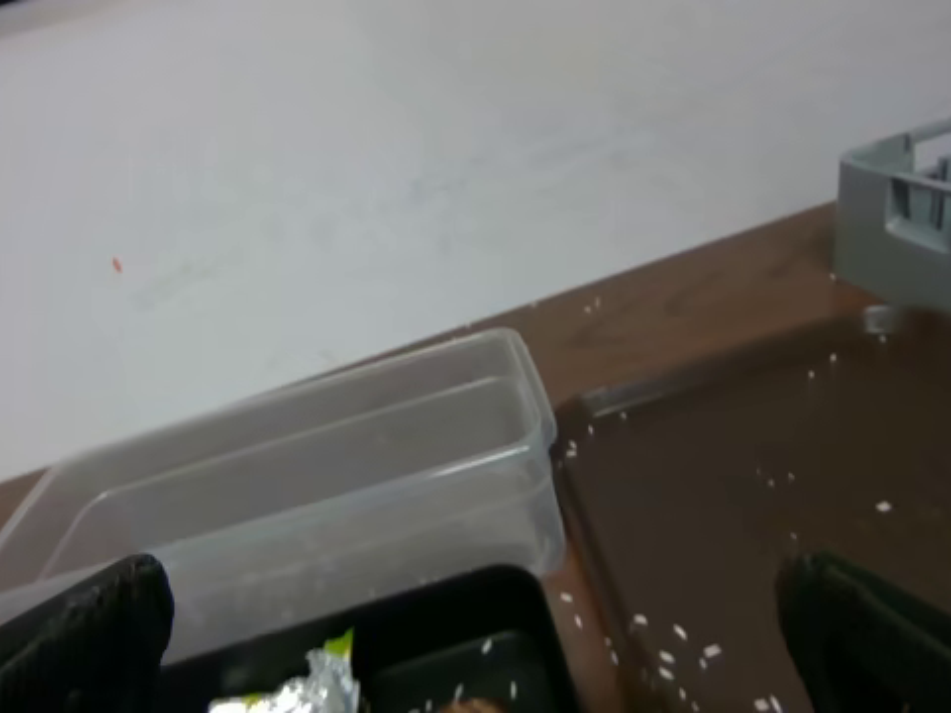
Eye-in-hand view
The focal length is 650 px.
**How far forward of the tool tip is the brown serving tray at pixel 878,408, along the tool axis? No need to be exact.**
27 cm

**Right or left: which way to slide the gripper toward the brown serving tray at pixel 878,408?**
right

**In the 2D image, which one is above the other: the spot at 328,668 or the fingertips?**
the fingertips

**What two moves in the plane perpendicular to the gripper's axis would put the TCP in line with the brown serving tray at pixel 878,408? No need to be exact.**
right 25 cm and down 13 cm

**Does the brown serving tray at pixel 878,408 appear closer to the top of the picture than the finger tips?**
yes

